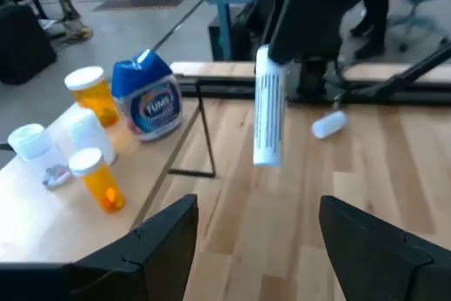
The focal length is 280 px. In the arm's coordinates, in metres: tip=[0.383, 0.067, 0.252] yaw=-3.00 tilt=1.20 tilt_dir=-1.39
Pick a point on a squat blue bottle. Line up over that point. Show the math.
Squat blue bottle: pixel (147, 97)
Where the gripper would land: below the image
Gap right in the image ≈ -0.113 m
Gap up in the image ≈ 0.197 m
Image right, in the arm's axes = (cos(yaw), sin(yaw)) = (cos(-3.00), sin(-3.00)) = (-0.990, -0.141)
Image up, in the arm's axes = (-sin(yaw), cos(yaw)) = (0.141, -0.990)
Move = gap right × image right + gap up × image up = -0.113 × (-0.990, -0.141) + 0.197 × (0.141, -0.990) = (0.140, -0.179) m
New position = tip + move = (0.383, 0.067) + (0.140, -0.179) = (0.523, -0.112) m
Length of the move = √(0.140² + (-0.179)²) = 0.227 m
Lined up before the move (within 0.02 m)? 0.227 ≥ 0.02, so no
